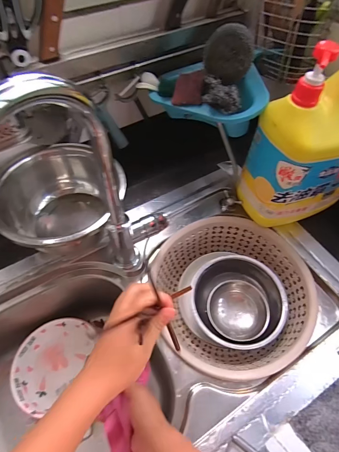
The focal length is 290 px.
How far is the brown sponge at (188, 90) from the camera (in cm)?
49.6
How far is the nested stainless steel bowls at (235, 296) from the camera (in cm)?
57.3
